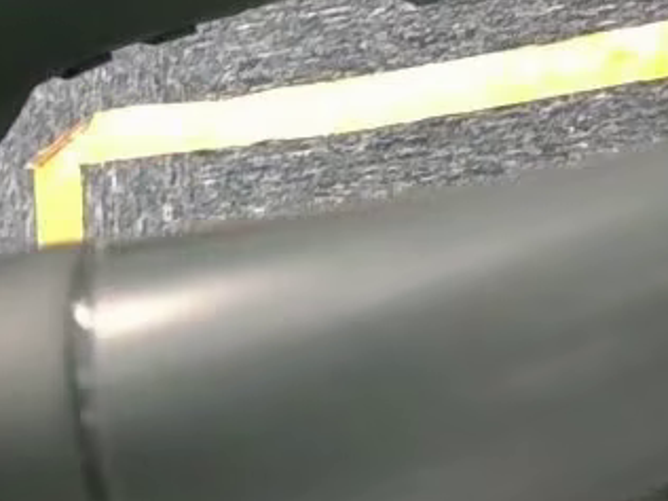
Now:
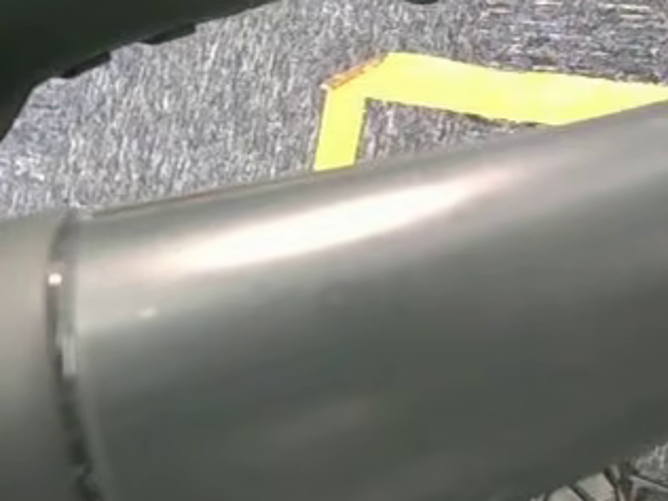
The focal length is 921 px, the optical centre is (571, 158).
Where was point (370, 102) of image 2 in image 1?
[86, 168]
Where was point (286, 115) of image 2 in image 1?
out of view
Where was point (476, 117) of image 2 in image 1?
[205, 151]
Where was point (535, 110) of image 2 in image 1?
[267, 130]
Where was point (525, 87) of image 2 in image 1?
[248, 110]
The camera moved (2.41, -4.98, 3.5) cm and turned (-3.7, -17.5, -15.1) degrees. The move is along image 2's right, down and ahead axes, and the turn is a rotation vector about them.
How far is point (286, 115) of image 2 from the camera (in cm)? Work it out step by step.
In image 1: out of view, so can't triangulate
Depth ≈ 58.5 cm
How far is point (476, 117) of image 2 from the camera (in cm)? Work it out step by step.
In image 1: (205, 151)
Lens distortion: small
With the camera's turn undone = (205, 151) rotated by (3.7, 17.5, 15.1) degrees = (521, 40)
Shift in y = 40 - 117 = -77 px
Pixels from centre = 40 - 158 = -118 px
Depth = (focal length · move down - pixels from centre · move ahead) / shift = (921 · (-4.98) - (-118) · 3.5) / (-77) = (-4586.58 - (-413)) / (-77) = -4173.58 / (-77) = 54.2 cm
